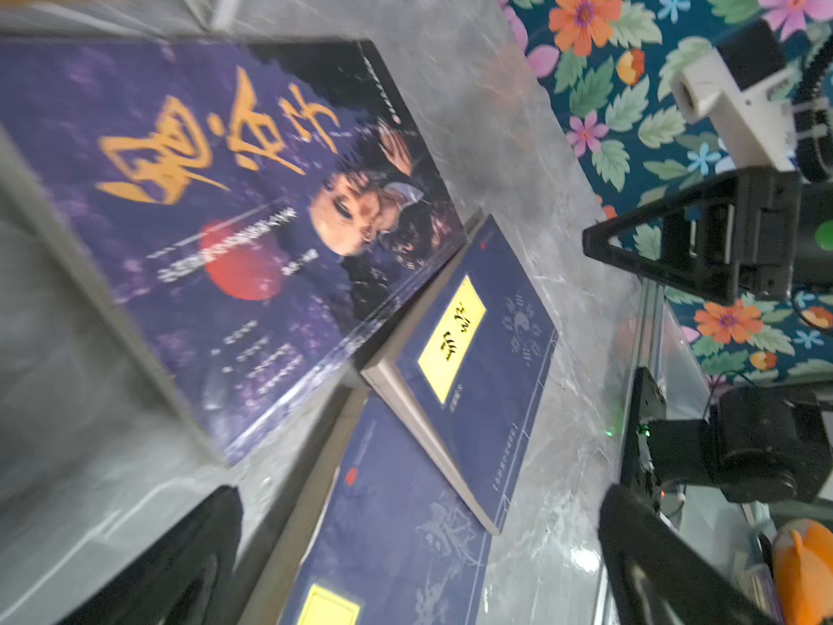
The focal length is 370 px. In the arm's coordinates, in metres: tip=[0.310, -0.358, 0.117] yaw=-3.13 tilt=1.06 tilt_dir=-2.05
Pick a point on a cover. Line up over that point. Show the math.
Cover: at (235, 170)
Where the gripper would land: (268, 494)
Gap right in the picture: about -0.046 m
Gap up in the picture: about 0.124 m
Picture right, in the arm's axes = (cos(yaw), sin(yaw)) = (cos(-3.13), sin(-3.13)) = (-1.000, -0.012)
Picture up, in the arm's axes = (-sin(yaw), cos(yaw)) = (0.012, -1.000)
Move = gap right * picture right + gap up * picture up = -0.046 * (-1.000, -0.012) + 0.124 * (0.012, -1.000) = (0.047, -0.123) m
Target = tip + move = (0.310, -0.358) + (0.047, -0.123) = (0.357, -0.481) m
Length of the move = sqrt(0.047^2 + (-0.123)^2) = 0.132 m
Lined up before moving (within 0.02 m)? 0.132 >= 0.02, so no
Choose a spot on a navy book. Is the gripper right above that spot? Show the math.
Navy book: at (458, 372)
Where the gripper would land: (268, 494)
Gap right in the picture: about 0.099 m
Gap up in the picture: about 0.061 m
Picture right, in the arm's axes = (cos(yaw), sin(yaw)) = (cos(-3.13), sin(-3.13)) = (-1.000, -0.012)
Picture up, in the arm's axes = (-sin(yaw), cos(yaw)) = (0.012, -1.000)
Move = gap right * picture right + gap up * picture up = 0.099 * (-1.000, -0.012) + 0.061 * (0.012, -1.000) = (-0.098, -0.062) m
Target = tip + move = (0.310, -0.358) + (-0.098, -0.062) = (0.212, -0.420) m
Length of the move = sqrt((-0.098)^2 + (-0.062)^2) = 0.116 m
Lined up (within 0.02 m)? 0.116 >= 0.02, so no
